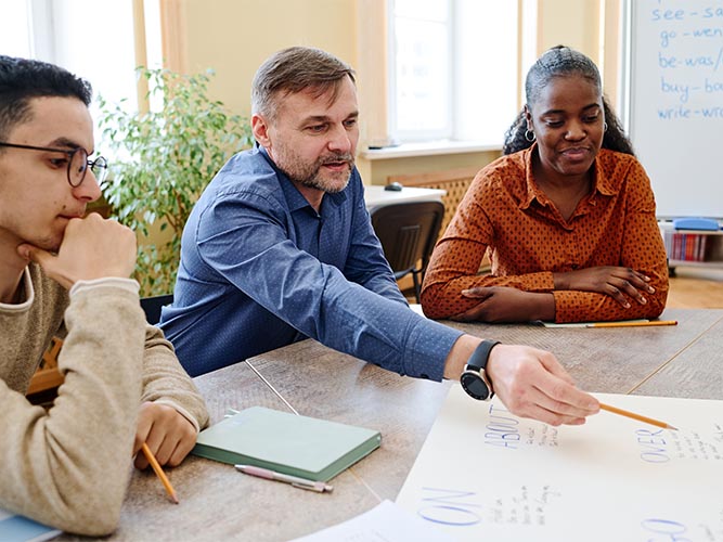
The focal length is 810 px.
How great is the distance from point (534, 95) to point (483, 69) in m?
3.88

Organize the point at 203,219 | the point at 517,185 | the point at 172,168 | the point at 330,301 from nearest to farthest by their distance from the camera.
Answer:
the point at 330,301
the point at 203,219
the point at 517,185
the point at 172,168

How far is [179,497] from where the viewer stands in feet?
2.97

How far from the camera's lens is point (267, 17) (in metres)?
4.01

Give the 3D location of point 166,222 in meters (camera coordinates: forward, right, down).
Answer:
(3.27, -0.79, -0.19)

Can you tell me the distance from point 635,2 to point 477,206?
83.6 inches

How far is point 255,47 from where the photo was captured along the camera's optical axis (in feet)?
13.0

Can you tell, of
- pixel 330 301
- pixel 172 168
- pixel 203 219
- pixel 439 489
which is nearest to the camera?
pixel 439 489

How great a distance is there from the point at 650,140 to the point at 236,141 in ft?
6.33

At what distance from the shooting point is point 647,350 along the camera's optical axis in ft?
4.98

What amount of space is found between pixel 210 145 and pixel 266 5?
1077 mm

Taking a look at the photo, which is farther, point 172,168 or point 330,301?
point 172,168

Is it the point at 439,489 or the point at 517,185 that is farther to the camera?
the point at 517,185

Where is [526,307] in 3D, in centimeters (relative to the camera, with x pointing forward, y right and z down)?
(178, 36, 8)

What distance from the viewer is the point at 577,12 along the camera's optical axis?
5846 mm

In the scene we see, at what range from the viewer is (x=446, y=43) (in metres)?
5.77

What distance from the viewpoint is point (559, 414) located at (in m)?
1.04

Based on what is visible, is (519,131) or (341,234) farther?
(519,131)

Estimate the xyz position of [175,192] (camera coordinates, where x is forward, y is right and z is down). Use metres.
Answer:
(3.14, -0.72, -0.31)

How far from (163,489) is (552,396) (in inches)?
19.3

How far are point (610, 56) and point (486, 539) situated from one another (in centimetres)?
539

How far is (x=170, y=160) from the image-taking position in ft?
10.4

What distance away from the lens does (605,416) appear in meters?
1.11
